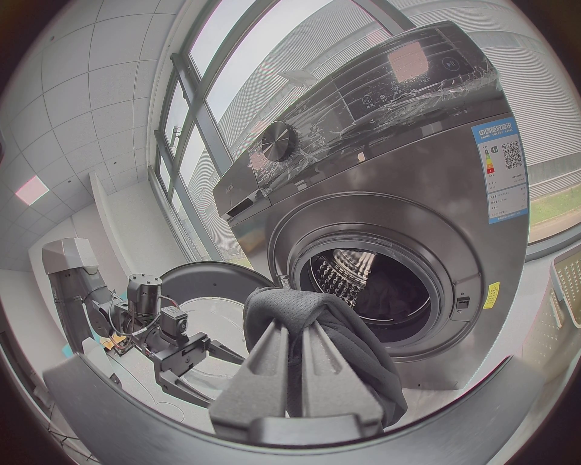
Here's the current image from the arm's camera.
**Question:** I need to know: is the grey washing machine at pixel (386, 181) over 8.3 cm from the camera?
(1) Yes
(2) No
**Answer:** 1

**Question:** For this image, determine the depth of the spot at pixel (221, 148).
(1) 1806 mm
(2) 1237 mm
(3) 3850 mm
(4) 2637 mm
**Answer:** 2

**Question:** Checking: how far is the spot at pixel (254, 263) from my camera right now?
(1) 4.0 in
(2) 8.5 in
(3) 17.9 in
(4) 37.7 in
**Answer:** 3

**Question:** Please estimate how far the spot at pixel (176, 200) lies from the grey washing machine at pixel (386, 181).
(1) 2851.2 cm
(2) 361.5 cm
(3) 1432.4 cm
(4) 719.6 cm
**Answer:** 2

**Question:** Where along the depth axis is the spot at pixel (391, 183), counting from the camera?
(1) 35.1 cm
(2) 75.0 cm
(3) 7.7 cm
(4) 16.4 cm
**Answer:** 4

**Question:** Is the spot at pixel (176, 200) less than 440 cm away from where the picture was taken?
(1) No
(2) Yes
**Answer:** 2

